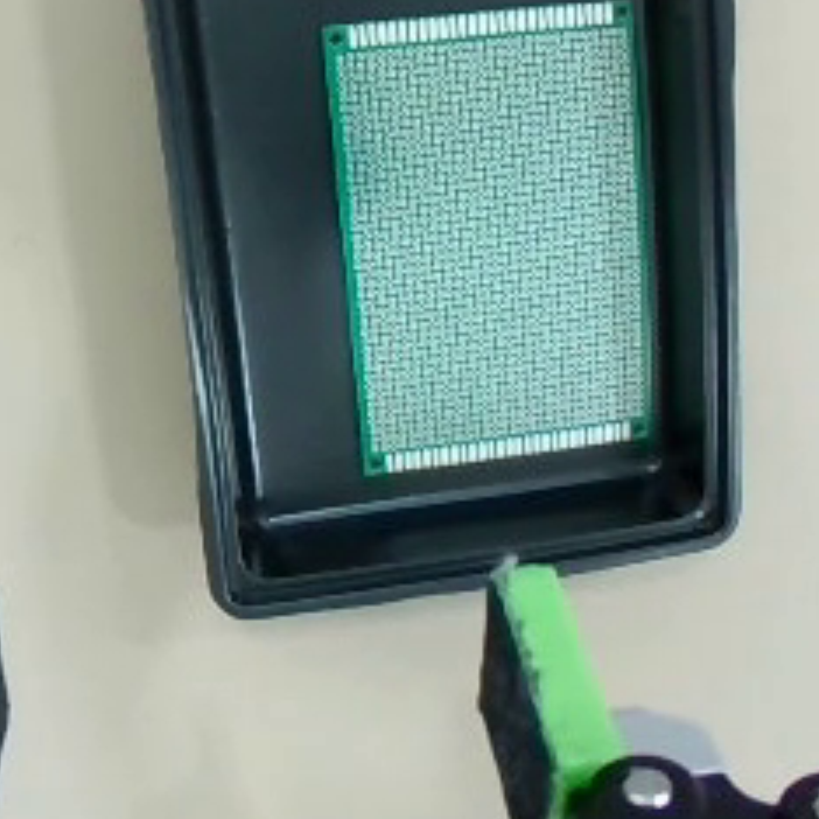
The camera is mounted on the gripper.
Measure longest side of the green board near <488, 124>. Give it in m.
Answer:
0.118
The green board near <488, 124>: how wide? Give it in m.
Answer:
0.080
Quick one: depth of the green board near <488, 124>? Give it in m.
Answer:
0.311
